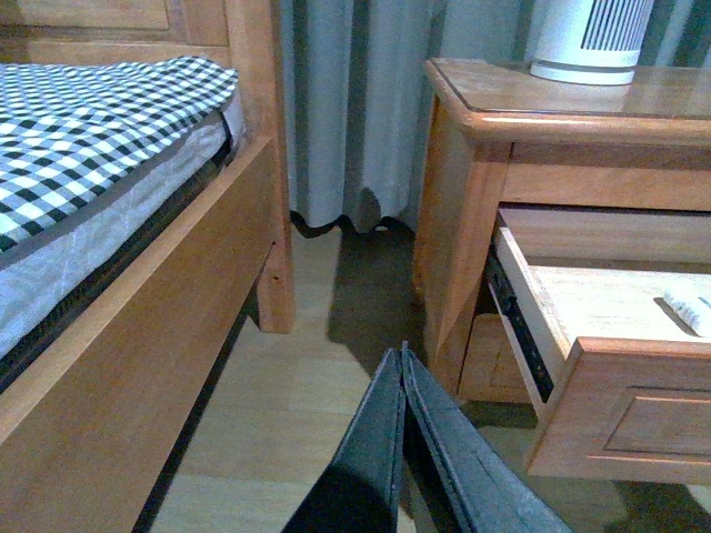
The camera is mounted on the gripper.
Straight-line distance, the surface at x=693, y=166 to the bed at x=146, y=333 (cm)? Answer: 49.7
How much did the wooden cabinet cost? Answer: Can't tell from a photo.
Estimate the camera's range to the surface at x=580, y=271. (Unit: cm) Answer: 43.1
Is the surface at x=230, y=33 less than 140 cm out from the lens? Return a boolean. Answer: true
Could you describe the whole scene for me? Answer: A wooden bed with a checked cover stands on the left, and a wooden cabinet with its drawer pulled open is on the right, with a white slatted cylindrical object on top. A small white object lies inside the drawer, and a blue-grey curtain hangs behind. Dark, pointed gripper parts reach up from the bottom edge over a pale floor.
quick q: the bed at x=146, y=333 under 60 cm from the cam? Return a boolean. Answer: true
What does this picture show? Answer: It shows part of a bedroom, with a wooden-framed bed on the left and a wooden cabinet with an open drawer on the right.
